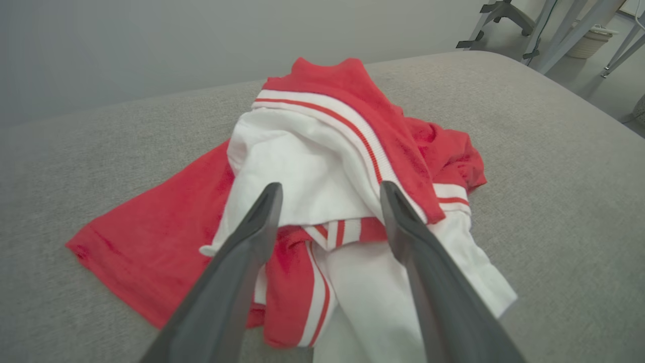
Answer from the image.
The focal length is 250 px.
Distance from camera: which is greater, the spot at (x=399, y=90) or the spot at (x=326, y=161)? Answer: The spot at (x=399, y=90) is the farther one.
